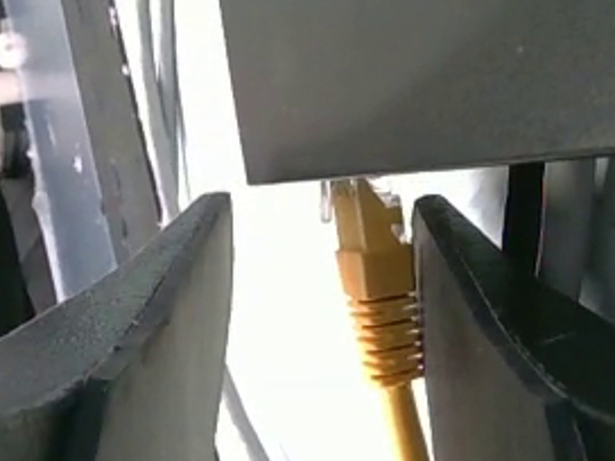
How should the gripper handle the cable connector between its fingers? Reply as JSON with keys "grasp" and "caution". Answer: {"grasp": "close both fingers evenly on the connector body", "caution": "don't pull on the cable or snap the plastic latch"}
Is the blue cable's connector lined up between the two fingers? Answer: The connector between the fingers is on a yellow-orange cable, not a blue one.
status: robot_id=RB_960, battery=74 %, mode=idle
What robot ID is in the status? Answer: RB_960
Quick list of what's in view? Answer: Two gripper fingers, yellow-orange cable with plug, dark grey panel, grey cables
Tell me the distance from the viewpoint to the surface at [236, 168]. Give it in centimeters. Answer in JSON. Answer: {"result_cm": 28.0}
